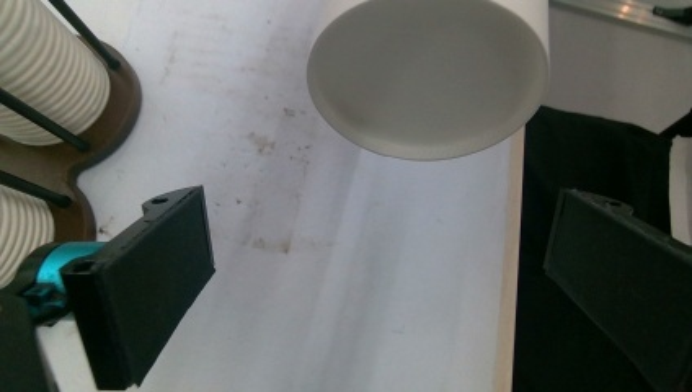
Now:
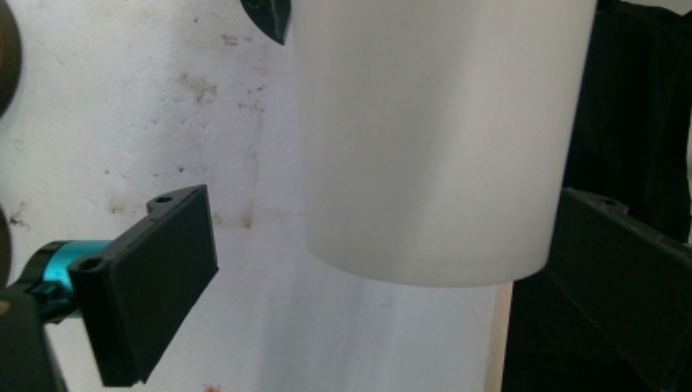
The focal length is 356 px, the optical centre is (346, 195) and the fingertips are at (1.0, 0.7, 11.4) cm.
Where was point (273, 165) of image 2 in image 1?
[311, 204]
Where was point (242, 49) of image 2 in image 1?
[297, 119]
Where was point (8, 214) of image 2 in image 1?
[99, 225]
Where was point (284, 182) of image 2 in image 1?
[319, 218]
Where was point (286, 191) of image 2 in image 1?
[320, 226]
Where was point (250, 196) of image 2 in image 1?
[290, 227]
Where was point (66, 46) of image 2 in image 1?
[171, 108]
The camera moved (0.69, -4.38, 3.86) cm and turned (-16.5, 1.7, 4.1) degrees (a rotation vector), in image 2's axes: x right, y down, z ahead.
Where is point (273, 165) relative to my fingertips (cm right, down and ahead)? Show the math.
Same point in image 1: (311, 204)
Lens distortion: small
With the camera's turn undone = (311, 204) rotated by (16.5, -1.7, -4.1) degrees = (296, 102)
Disparity in y = 102 - 165 = -63 px
Pixels from centre = 102 - 195 = -93 px
Depth = (focal length * move down - pixels from centre * move ahead) / disparity = (356 * (-4.38) - (-93) * 3.86) / (-63) = (-1559.28 - (-358.98)) / (-63) = -1200.3 / (-63) = 19.1 cm
Right of the camera = (x - centre x) * depth / focal length = (273 - 346) * 19.1 / 356 = -3.9 cm
Down from the camera = (y - centre y) * depth / focal length = (165 - 195) * 19.1 / 356 = -1.6 cm
Offset = (right, down, depth) - fingertips = (-3.9, -1.6, 19.1) - (1.0, 0.7, 11.4) = (-4.9, -2.3, 7.7) cm
Is that point where the fingertips would close? no
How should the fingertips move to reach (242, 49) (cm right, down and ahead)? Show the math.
Same point in image 1: (297, 119)
Lens distortion: small
With the camera's turn undone = (297, 119) rotated by (16.5, -1.7, -4.1) degrees = (270, 5)
Disparity in y = 5 - 49 = -44 px
Pixels from centre = 5 - 195 = -190 px
Depth = (focal length * move down - pixels from centre * move ahead) / disparity = (356 * (-4.38) - (-190) * 3.86) / (-44) = (-1559.28 - (-733.4)) / (-44) = -825.88 / (-44) = 18.8 cm
Right of the camera = (x - centre x) * depth / focal length = (242 - 346) * 18.8 / 356 = -5.5 cm
Down from the camera = (y - centre y) * depth / focal length = (49 - 195) * 18.8 / 356 = -7.7 cm
Offset = (right, down, depth) - fingertips = (-5.5, -7.7, 18.8) - (1.0, 0.7, 11.4) = (-6.5, -8.4, 7.4) cm
Is that point where the fingertips would close? no
